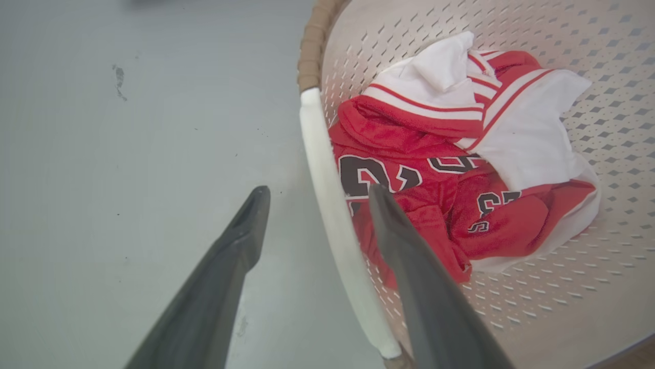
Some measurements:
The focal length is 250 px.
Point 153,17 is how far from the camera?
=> Approx. 11.4 in.
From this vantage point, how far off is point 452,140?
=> Approx. 9.3 in.
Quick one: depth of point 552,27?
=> Approx. 8.6 in.
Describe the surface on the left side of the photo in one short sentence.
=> It is a plain, pale grey-green surface with a few small dark marks.
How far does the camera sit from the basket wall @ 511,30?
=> Approx. 8.8 in.
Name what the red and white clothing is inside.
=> a perforated basket
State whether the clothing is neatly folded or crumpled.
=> crumpled
